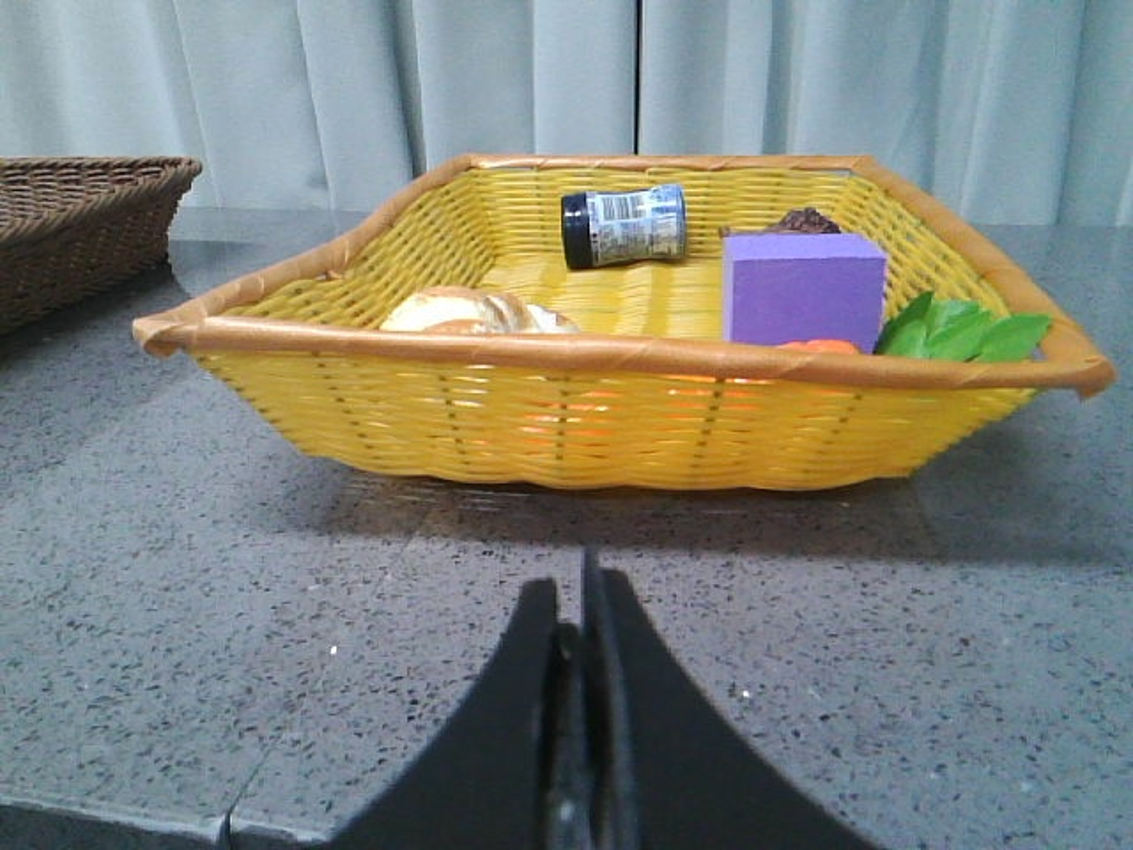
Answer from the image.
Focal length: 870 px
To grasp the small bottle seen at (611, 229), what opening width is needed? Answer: 4.4 cm.
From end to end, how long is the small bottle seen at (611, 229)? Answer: 8.0 cm.
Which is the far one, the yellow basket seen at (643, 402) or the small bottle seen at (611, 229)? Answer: The small bottle.
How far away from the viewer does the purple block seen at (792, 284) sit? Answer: 35.0 cm.
